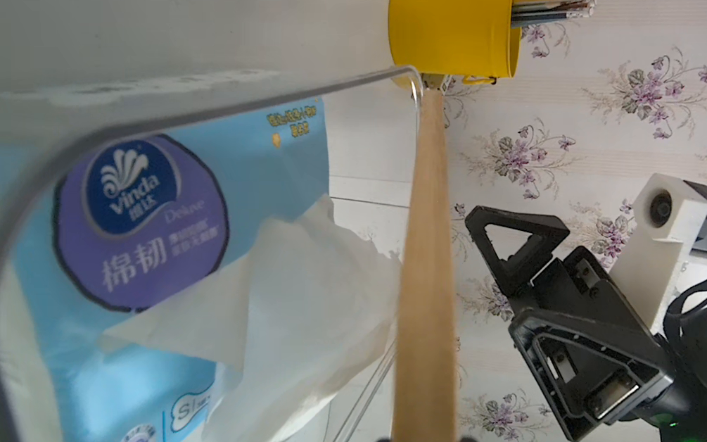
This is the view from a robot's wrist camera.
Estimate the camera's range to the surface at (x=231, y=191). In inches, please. That's 6 in.
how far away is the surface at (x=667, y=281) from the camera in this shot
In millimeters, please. About 268 mm from the camera.
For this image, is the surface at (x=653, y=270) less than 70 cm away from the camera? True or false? True
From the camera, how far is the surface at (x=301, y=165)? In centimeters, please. It's 20 cm away.
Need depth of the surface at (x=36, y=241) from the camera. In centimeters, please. Around 12 cm.
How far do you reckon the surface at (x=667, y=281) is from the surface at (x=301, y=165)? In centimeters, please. Best guess: 23 cm.
